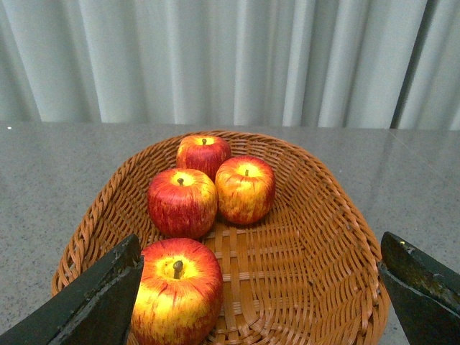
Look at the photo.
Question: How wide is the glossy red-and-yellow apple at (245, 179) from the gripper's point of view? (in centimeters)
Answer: 6.1 centimeters

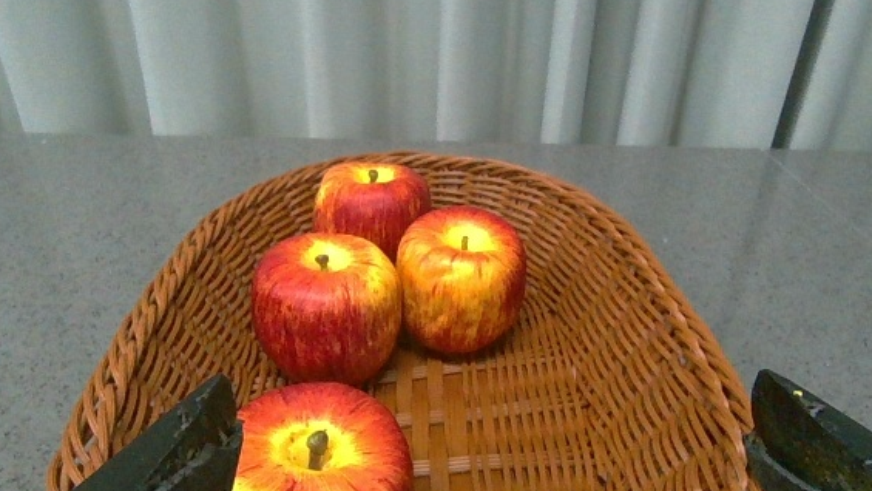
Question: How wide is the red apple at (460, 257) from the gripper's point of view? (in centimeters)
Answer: 6.0 centimeters

